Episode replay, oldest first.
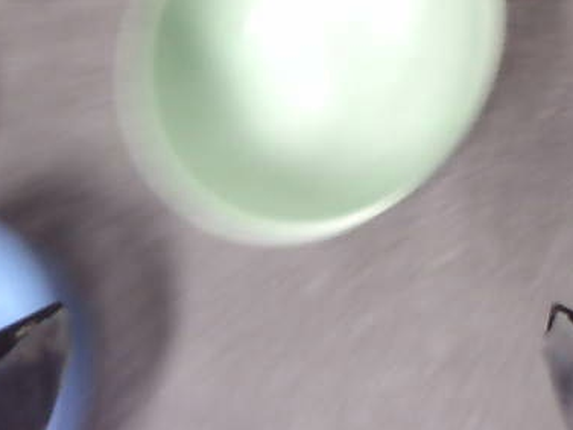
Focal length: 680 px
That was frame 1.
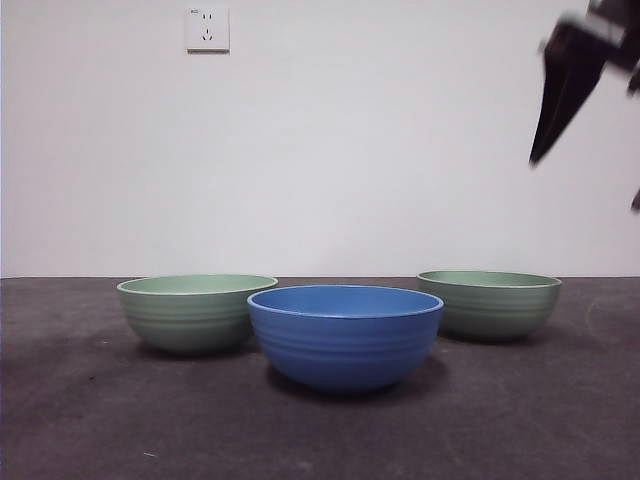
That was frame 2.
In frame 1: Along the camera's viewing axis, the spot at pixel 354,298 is 28 centimeters out.
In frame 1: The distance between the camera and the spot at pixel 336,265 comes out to 28 centimeters.
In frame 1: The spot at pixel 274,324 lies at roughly 29 centimeters from the camera.
